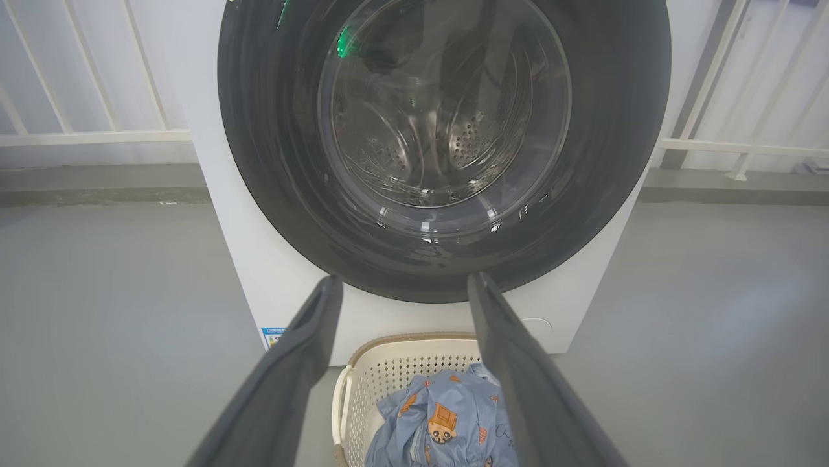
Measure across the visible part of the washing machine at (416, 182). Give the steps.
Real span ≈ 52.2 cm
Endpoints: (206, 182), (642, 182)
Apparent span = 642 - 206 = 436 px
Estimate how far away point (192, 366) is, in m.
0.595
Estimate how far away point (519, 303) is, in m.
0.536
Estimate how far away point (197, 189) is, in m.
1.061
